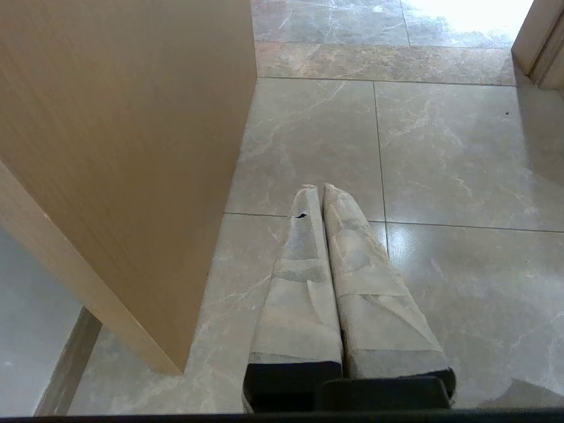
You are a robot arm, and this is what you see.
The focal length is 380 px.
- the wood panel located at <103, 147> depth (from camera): 41.9 centimeters.
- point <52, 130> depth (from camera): 33.9 centimeters.
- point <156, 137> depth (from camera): 55.0 centimeters.
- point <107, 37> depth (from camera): 41.4 centimeters.
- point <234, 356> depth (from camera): 74.0 centimeters.
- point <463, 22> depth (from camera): 156.8 centimeters.
